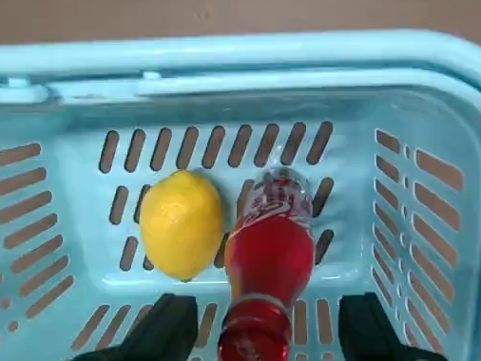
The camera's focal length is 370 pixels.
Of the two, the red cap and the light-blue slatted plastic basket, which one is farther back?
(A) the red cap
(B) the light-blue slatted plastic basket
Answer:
(A)
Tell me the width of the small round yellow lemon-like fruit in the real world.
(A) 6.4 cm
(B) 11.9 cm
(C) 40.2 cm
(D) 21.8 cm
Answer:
(A)
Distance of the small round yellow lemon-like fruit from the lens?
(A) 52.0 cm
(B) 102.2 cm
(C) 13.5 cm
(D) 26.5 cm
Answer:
(D)
